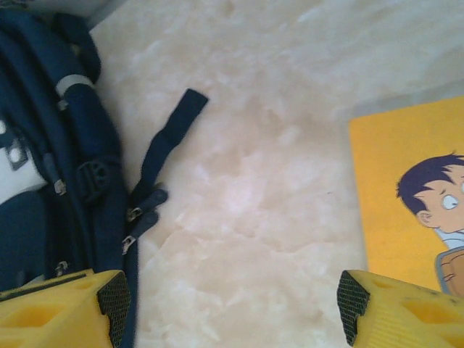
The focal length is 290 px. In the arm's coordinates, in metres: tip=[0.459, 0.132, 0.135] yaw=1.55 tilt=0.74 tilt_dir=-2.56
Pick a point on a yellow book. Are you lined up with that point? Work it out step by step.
Yellow book: at (406, 196)
Spot straight below the gripper: (312, 247)
Error right in the picture ≈ 0.058 m
Error up in the picture ≈ 0.033 m
Picture right, in the arm's axes = (cos(yaw), sin(yaw)) = (cos(1.55), sin(1.55)) = (0.021, 1.000)
Picture up, in the arm's axes = (-sin(yaw), cos(yaw)) = (-1.000, 0.021)
Move = error right × picture right + error up × picture up = 0.058 × (0.021, 1.000) + 0.033 × (-1.000, 0.021) = (-0.032, 0.059) m
New position = tip + move = (0.459, 0.132) + (-0.032, 0.059) = (0.427, 0.191) m
Length of the move = √((-0.032)² + 0.059²) = 0.067 m
Lined up (within 0.02 m)? 0.067 ≥ 0.02, so no
